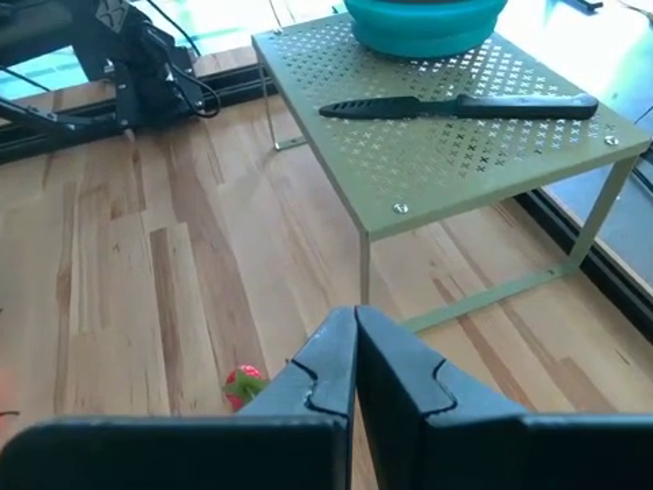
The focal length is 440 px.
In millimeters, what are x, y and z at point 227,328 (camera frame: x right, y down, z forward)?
(-94, 79, 416)

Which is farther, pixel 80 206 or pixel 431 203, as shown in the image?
pixel 80 206

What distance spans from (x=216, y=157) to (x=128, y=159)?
127 mm

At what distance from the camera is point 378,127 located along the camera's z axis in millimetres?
359

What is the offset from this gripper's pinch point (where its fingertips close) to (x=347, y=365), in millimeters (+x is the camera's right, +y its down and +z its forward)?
(-5, 1, -37)

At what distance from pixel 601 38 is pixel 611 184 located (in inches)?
103.88

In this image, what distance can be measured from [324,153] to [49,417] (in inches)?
12.65

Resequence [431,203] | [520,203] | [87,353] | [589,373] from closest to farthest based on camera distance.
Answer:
[431,203]
[589,373]
[87,353]
[520,203]

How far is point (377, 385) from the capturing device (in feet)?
0.261

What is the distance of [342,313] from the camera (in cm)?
9.8

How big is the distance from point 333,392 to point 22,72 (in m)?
0.975

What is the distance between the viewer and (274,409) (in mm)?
58

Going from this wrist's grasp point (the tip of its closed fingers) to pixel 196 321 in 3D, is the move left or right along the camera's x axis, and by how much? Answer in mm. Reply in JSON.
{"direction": "left", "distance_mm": 134}

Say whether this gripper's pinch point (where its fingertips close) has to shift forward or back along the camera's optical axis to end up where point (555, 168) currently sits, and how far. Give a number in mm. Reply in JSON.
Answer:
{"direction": "forward", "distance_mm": 205}

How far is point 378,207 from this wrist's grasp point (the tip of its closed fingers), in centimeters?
19.7

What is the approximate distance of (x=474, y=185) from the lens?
308mm

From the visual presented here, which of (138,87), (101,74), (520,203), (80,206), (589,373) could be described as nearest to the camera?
(589,373)

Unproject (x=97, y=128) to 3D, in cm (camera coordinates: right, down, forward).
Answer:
(-33.4, -16.9, 62.9)

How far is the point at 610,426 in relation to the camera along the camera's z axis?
0.035 m

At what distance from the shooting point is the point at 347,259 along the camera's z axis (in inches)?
18.20

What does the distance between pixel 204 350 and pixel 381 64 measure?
315 mm

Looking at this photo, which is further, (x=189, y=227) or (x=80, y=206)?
(x=80, y=206)

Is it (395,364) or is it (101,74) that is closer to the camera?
(395,364)

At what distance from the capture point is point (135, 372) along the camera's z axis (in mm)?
390

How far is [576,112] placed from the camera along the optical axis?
1.122 feet

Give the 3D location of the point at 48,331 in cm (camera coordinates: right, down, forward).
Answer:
(-27.4, 8.5, 42.3)

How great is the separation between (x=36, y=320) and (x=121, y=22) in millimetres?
369
